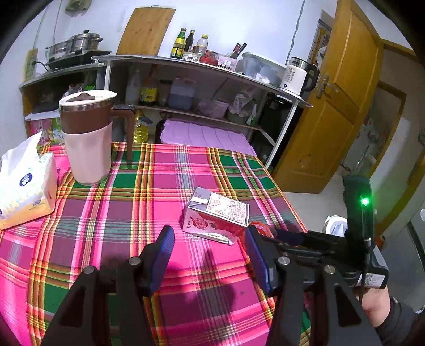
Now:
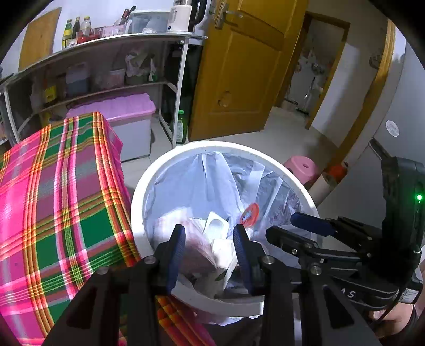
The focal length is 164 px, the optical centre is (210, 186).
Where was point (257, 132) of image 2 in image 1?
[316, 194]
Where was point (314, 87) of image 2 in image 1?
[367, 155]
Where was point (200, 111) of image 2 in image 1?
[284, 166]
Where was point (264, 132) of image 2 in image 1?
[321, 194]
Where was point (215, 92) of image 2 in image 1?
[300, 153]
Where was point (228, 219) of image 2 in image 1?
hidden
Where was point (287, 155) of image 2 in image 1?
hidden
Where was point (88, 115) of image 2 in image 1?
[253, 158]
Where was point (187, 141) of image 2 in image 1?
hidden
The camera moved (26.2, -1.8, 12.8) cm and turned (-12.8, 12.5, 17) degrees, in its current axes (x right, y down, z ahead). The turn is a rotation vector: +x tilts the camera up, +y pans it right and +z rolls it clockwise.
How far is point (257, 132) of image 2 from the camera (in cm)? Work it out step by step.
Same point in image 1: (316, 194)
Lens distortion: too large to triangulate
Estimated depth ≈ 148.9 cm
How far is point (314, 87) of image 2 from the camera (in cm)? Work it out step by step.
Same point in image 1: (367, 155)
Lens distortion: too large to triangulate
Estimated depth ≈ 247.9 cm
